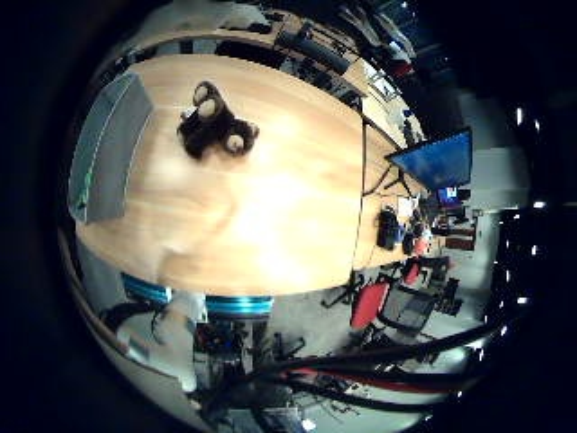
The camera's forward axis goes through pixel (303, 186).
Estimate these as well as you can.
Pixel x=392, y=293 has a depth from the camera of 189.2 centimetres.
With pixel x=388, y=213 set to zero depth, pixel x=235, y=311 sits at -26.3 centimetres.
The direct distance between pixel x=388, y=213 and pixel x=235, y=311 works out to 78.3 centimetres.
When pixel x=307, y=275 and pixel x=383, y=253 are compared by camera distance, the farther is pixel x=383, y=253.
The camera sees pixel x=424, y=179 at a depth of 63.7 centimetres.
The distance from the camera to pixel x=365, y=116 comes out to 64.2 centimetres.
